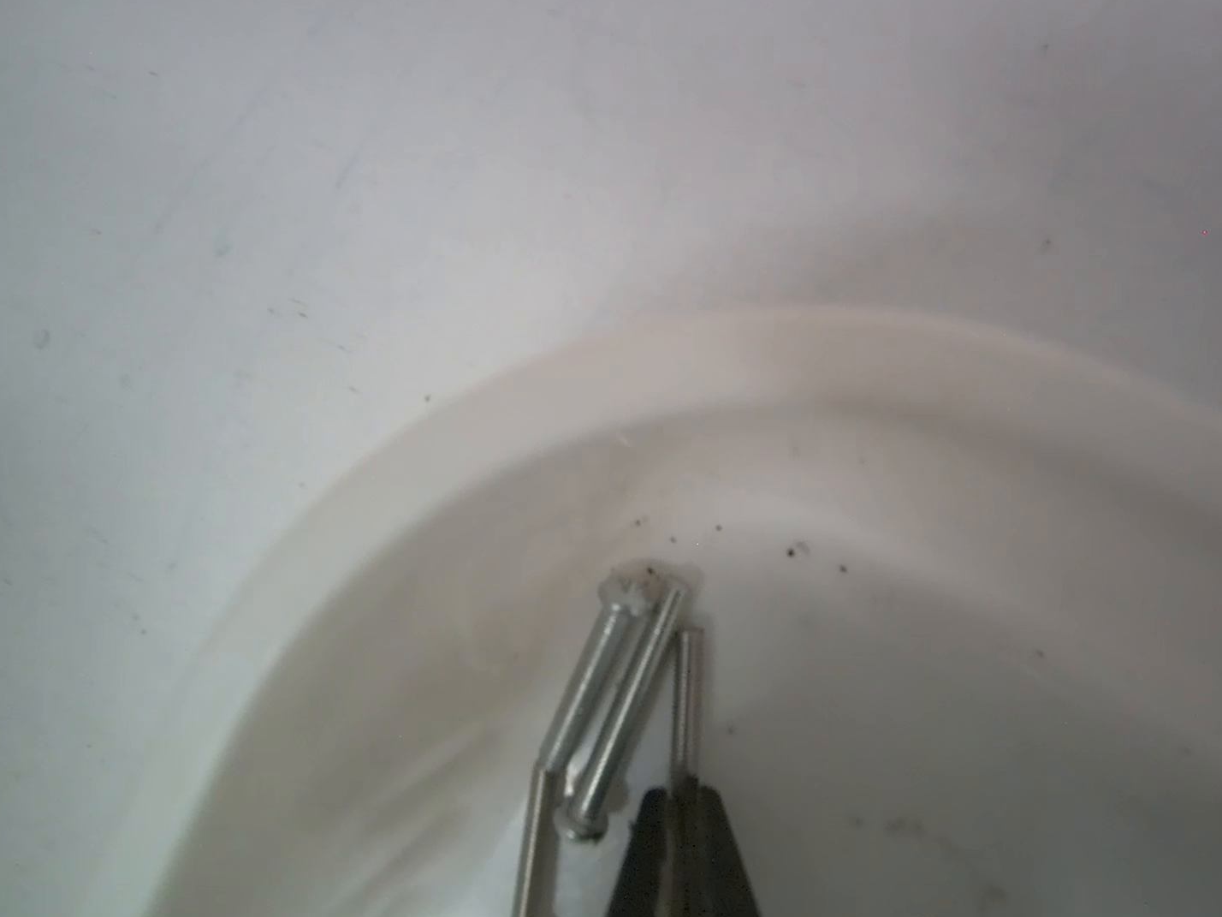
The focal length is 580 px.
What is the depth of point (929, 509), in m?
0.094
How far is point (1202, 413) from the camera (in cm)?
9.0
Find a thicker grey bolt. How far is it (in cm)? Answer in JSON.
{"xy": [581, 818], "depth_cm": 9.8}
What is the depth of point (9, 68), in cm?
11.9
